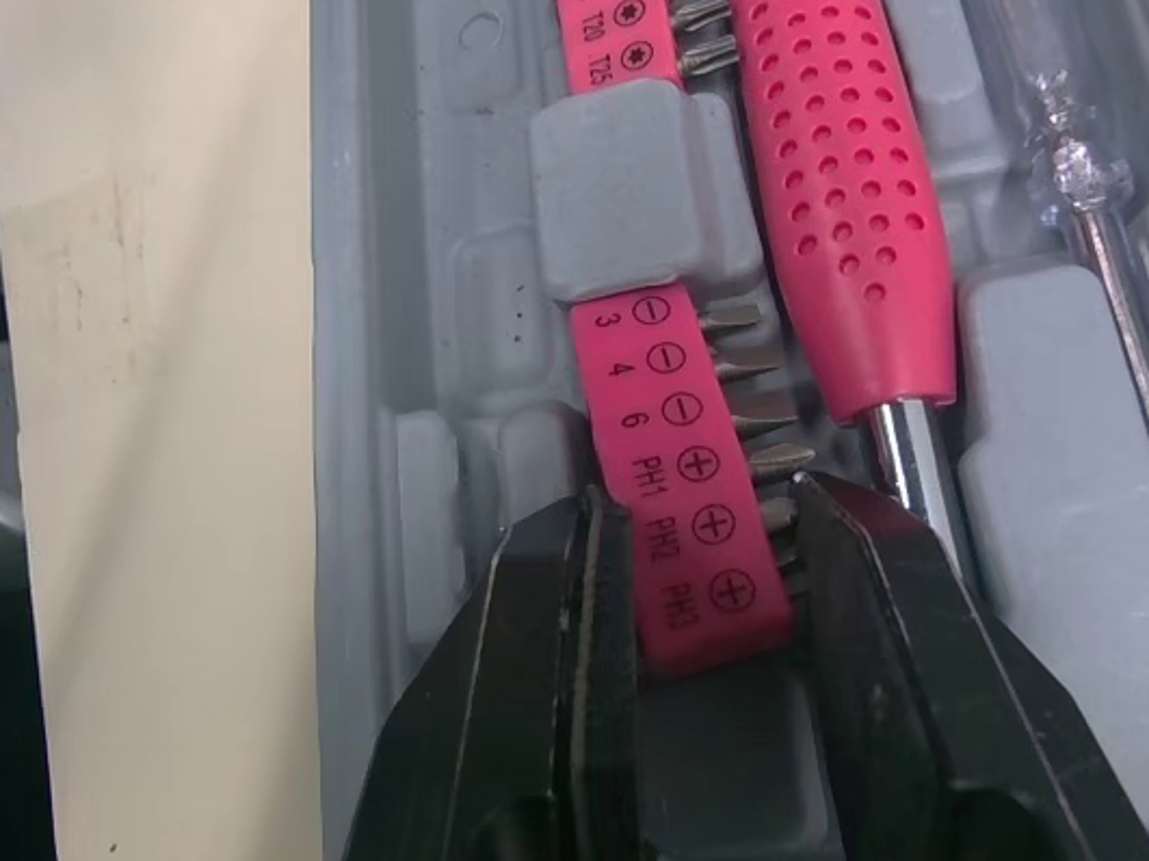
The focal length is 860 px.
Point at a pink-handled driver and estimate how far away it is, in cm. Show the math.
Position in the image: (827, 180)
Edges: (771, 243), (937, 212)
Span in pixels = √((937 − 771)² + (243 − 212)²) = 169 px
Actual span ≈ 2.1 cm
Distance = focal length × actual span ÷ span in pixels = 860 × 2.1 ÷ 169 = 10.7 cm
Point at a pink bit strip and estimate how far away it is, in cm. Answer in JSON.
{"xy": [658, 418], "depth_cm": 10.6}
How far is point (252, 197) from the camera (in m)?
0.144
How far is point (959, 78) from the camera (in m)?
0.113
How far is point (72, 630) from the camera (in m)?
0.129
